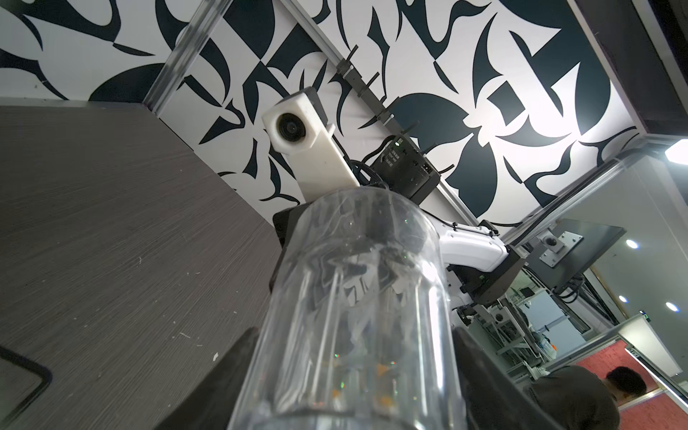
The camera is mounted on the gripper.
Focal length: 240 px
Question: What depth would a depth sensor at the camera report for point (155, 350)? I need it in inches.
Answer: It's 13.1 inches away.

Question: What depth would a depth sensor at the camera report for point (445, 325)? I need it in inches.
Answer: It's 3.4 inches away.

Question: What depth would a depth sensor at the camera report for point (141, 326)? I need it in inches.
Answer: It's 13.4 inches away.

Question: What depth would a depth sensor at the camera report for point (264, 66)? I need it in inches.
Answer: It's 26.5 inches away.

